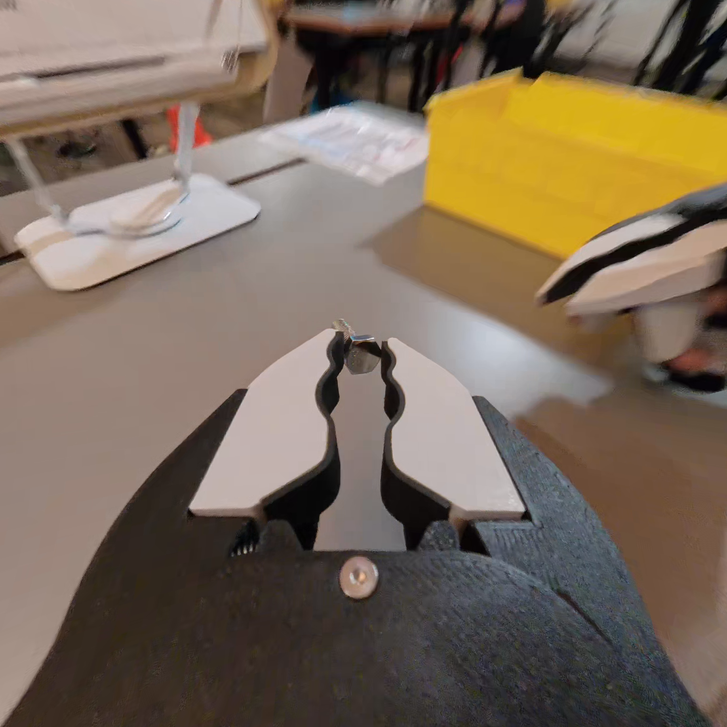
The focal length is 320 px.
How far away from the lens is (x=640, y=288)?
0.147m

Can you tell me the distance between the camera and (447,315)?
287 mm

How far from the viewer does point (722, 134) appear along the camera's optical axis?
335 millimetres

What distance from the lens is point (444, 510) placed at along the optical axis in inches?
2.53

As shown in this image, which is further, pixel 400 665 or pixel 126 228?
pixel 126 228

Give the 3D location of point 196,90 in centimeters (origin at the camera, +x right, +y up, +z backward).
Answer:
(-14.2, 23.3, -26.9)

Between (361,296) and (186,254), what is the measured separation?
19.8 cm

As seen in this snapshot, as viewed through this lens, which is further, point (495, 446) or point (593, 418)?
point (593, 418)

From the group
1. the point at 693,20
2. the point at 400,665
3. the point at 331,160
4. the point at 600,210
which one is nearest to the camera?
the point at 400,665

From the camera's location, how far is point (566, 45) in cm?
362.4

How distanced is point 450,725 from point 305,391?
72 mm

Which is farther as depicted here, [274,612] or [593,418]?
[593,418]

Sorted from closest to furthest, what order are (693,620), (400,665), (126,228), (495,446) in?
(400,665) < (495,446) < (693,620) < (126,228)

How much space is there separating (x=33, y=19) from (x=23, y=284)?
210 millimetres

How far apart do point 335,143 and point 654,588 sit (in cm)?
66.5

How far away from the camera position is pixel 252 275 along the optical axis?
1.047ft

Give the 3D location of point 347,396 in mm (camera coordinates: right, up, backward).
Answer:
(-12, -23, -232)

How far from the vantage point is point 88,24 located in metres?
0.218

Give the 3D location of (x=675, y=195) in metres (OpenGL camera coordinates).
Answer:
(0.249, 0.135, -0.253)

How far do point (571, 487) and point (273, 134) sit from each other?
2.337 ft

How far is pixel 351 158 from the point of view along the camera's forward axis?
0.513 metres

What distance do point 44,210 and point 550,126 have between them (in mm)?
659

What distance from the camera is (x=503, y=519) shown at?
0.063 metres
